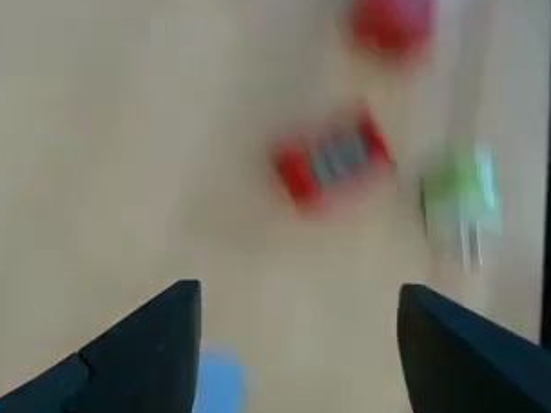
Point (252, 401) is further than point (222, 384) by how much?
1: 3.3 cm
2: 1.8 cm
1

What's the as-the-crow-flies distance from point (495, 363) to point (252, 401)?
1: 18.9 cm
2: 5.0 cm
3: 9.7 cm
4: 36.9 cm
1

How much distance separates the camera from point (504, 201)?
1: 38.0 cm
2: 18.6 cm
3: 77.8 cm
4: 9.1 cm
1

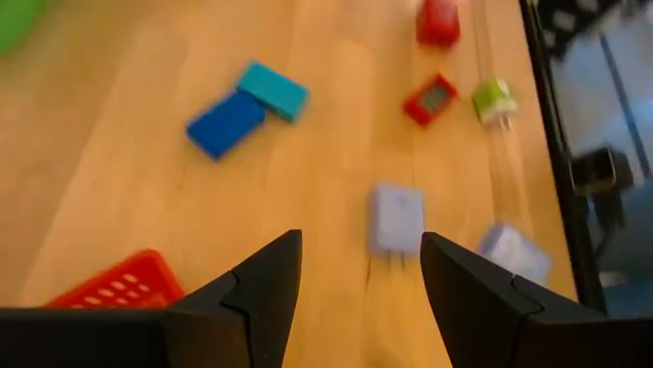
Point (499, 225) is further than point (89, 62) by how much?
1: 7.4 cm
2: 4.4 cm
2

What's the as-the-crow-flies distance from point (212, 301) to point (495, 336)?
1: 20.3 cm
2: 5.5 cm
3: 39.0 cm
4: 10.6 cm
2

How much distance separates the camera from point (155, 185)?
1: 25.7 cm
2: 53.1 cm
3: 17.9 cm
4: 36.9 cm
1

